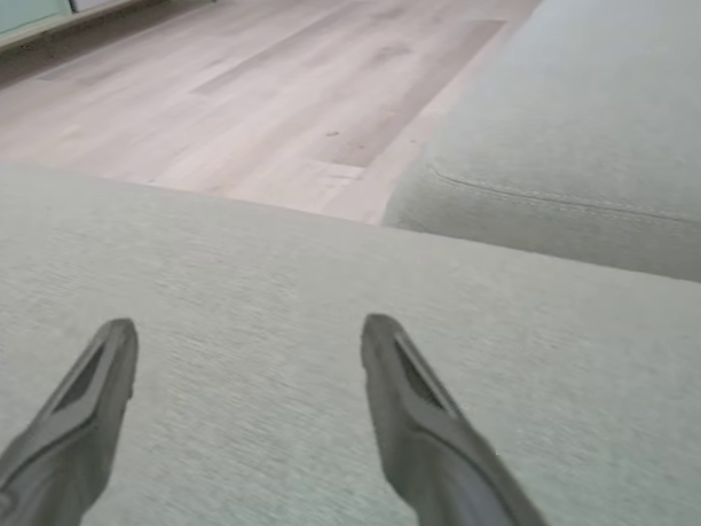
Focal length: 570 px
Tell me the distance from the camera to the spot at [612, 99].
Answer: About 19.7in.
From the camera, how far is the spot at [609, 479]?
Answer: 7.2in, roughly.
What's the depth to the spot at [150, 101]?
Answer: 64.9in from the camera.
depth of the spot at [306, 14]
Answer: Depth: 95.4in.
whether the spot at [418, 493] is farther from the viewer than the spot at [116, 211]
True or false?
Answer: false
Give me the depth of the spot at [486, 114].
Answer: About 20.6in from the camera.
